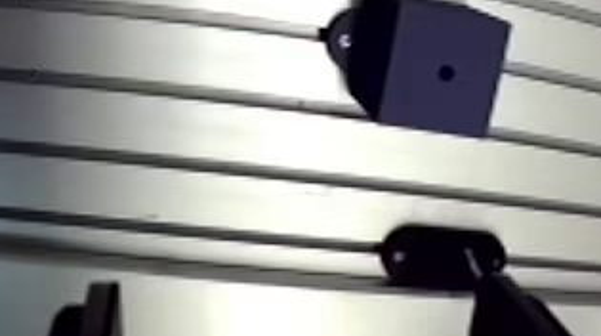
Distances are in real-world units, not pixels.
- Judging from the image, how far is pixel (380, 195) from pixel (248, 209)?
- 10 cm
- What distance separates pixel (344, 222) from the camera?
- 53 cm
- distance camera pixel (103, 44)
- 45 cm
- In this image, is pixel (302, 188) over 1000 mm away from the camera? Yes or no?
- No
